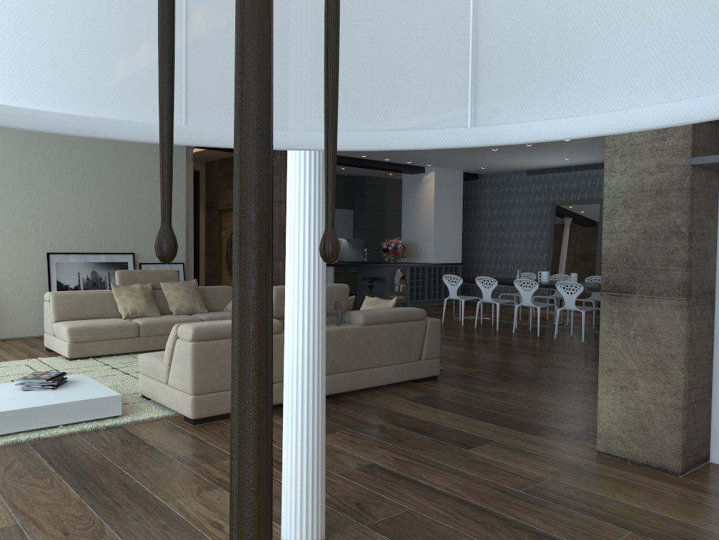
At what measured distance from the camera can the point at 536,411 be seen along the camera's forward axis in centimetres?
486

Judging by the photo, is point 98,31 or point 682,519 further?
point 682,519

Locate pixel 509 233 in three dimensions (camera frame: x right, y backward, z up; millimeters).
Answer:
(3390, -14083, 818)

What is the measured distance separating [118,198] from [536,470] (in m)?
7.41

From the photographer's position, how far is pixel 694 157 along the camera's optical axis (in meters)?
3.45

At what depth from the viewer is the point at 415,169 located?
13.4 m

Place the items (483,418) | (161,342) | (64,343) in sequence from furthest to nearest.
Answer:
(161,342), (64,343), (483,418)

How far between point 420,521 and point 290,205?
1570 mm

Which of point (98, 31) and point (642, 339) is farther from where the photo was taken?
point (642, 339)

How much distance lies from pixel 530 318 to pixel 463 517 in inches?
279

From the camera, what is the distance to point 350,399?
205 inches

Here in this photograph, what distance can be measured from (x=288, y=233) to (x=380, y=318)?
293cm

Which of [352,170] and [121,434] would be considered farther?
[352,170]

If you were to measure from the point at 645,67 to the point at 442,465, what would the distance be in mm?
3425

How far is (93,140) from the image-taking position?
878cm

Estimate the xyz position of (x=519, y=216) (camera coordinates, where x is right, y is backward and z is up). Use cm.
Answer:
(357, -1386, 118)

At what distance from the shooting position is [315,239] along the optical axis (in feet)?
8.52

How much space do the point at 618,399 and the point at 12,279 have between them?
24.9ft

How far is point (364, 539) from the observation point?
270 cm

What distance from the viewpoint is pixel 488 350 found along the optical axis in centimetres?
776

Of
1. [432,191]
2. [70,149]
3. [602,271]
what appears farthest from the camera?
[432,191]

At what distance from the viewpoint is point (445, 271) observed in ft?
45.7

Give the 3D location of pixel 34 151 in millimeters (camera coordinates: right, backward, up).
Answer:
(-4332, -8306, 1578)
